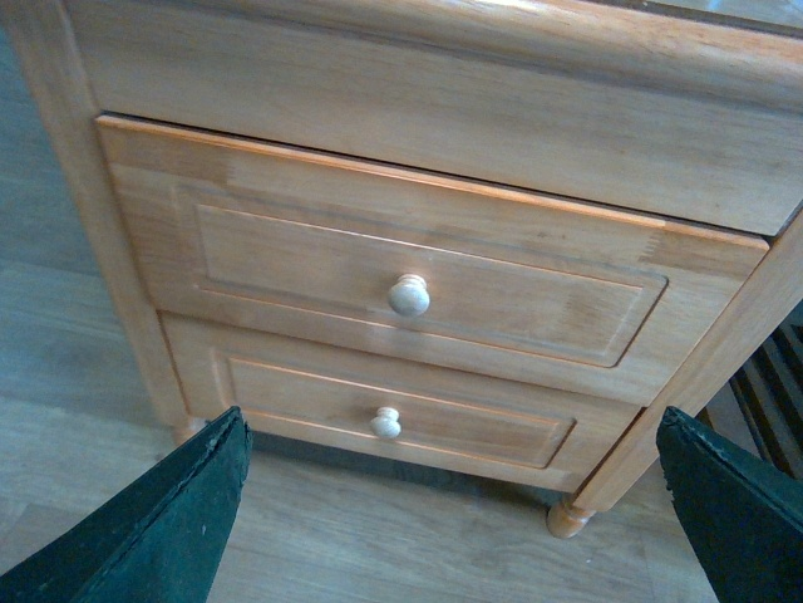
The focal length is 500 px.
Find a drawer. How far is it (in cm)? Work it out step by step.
Pixel: (314, 392)
Edges: (177, 366), (606, 450)
Size in the image = √((606 − 177)² + (450 − 366)²) = 437 px
Actual size ≈ 35.7 cm
Depth = focal length × actual size / size in the image = 500 × 35.7 / 437 = 40.8 cm
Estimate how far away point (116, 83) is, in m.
0.24
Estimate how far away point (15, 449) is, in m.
0.55
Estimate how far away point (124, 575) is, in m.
0.06
